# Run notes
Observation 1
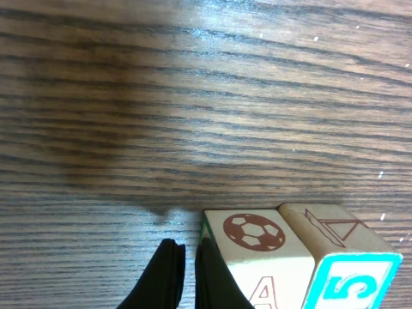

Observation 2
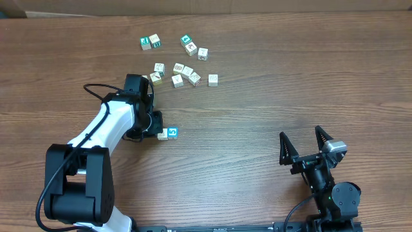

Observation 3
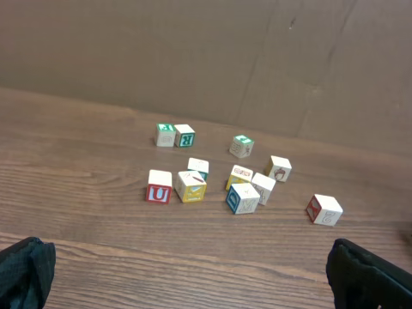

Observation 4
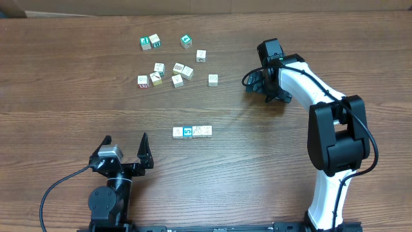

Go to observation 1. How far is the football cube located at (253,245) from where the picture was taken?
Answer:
roughly 3.5 in
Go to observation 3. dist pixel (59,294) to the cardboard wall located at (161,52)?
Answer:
roughly 18.3 in
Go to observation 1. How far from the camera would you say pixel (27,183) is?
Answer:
roughly 3.6 in
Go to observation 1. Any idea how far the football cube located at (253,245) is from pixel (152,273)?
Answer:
roughly 1.4 in
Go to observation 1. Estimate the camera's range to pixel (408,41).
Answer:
roughly 4.0 in
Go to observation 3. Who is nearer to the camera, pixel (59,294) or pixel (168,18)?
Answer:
pixel (59,294)
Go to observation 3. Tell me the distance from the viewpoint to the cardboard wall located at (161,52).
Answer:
roughly 21.9 in
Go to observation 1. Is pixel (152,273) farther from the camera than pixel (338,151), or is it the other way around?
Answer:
pixel (338,151)
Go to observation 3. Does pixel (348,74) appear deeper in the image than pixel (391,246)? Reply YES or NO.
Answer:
YES
